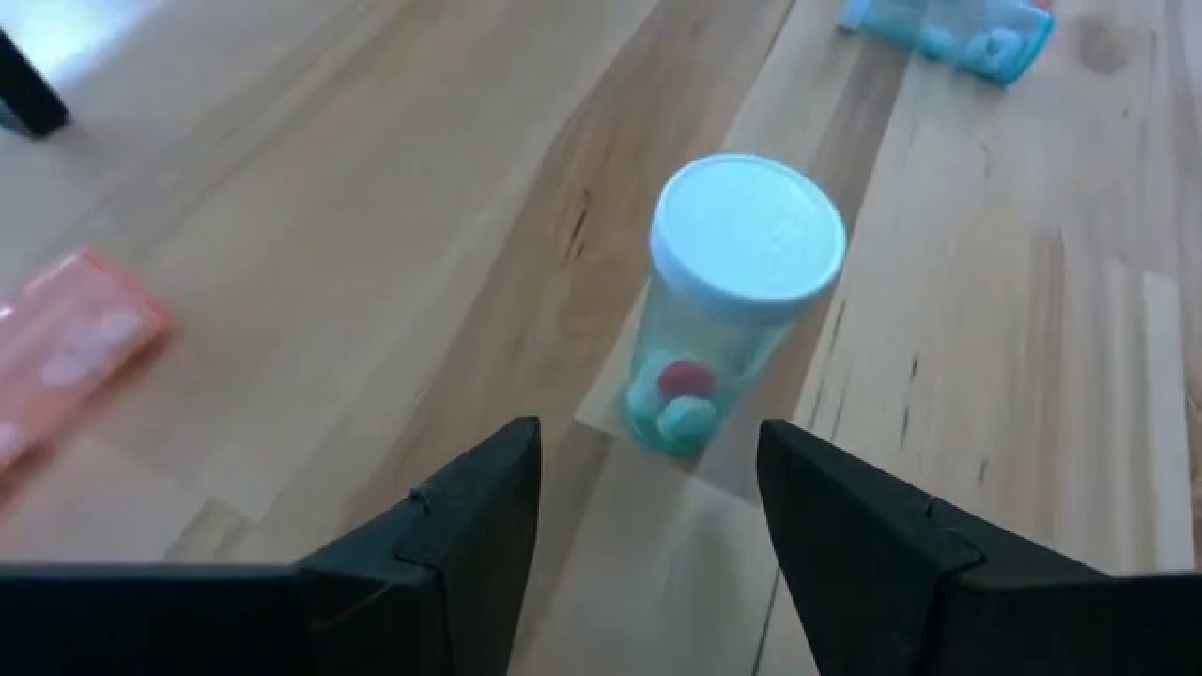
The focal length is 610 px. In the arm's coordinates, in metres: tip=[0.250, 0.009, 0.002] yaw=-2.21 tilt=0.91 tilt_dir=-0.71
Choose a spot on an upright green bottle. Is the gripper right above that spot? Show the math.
Upright green bottle: pixel (724, 308)
Spot straight below the gripper: (645, 487)
Offset right in the image ≈ 0.003 m
Offset up in the image ≈ 0.005 m
Image right, in the arm's axes = (cos(yaw), sin(yaw)) = (cos(-2.21), sin(-2.21)) = (-0.597, -0.803)
Image up, in the arm's axes = (-sin(yaw), cos(yaw)) = (0.803, -0.597)
Move = offset right × image right + offset up × image up = 0.003 × (-0.597, -0.803) + 0.005 × (0.803, -0.597) = (0.002, -0.005) m
New position = tip + move = (0.250, 0.009) + (0.002, -0.005) = (0.252, 0.004) m
Distance to move = √(0.002² + (-0.005)²) = 0.005 m
Lined up (within 0.02 m)? 0.005 < 0.02, so yes
